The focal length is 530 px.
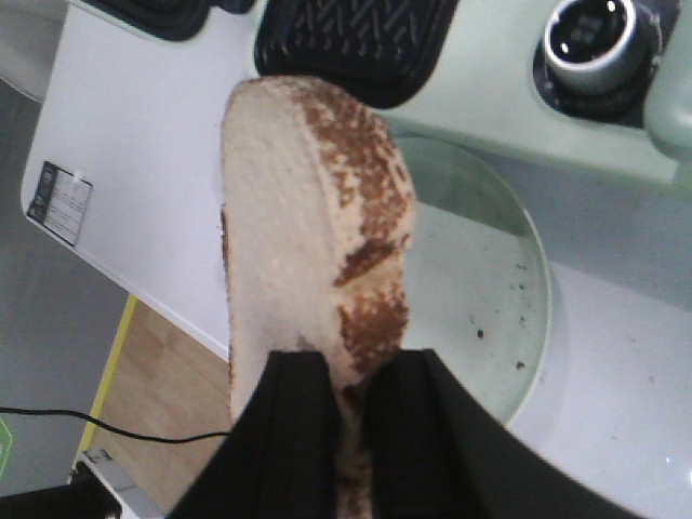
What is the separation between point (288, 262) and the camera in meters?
0.11

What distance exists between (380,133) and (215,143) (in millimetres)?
367

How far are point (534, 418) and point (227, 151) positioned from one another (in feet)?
0.68

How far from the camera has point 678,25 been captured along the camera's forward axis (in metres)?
0.17

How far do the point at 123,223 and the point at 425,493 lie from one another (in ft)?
1.61

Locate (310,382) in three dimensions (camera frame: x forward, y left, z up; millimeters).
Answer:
(95, 6, -24)

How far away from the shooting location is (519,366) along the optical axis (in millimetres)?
267

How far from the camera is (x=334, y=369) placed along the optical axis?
0.10 m

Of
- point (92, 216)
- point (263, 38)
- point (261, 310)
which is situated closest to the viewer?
point (261, 310)

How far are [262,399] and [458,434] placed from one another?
33mm

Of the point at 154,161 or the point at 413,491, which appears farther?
the point at 154,161

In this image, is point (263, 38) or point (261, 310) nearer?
point (261, 310)

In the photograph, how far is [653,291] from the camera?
241 mm

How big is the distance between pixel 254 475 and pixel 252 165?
71 millimetres

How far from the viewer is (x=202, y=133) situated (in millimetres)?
458

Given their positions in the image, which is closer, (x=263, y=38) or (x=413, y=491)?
(x=413, y=491)

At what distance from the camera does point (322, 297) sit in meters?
0.10

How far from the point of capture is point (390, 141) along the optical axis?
104mm

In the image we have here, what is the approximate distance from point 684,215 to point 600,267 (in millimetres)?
41

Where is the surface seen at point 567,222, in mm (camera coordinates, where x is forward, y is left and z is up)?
(268, -112, 12)

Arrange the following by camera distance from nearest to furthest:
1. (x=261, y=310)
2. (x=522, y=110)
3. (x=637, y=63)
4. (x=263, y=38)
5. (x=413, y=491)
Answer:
(x=413, y=491), (x=261, y=310), (x=637, y=63), (x=522, y=110), (x=263, y=38)

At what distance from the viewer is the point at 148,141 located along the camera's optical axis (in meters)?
0.51

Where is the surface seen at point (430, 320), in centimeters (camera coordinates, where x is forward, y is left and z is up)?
(30.1, -5.0, -4.2)
